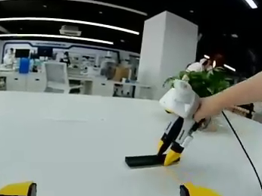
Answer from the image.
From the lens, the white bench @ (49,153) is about 34 cm away.
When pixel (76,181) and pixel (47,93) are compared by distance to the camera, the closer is pixel (76,181).
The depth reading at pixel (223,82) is 76 cm.
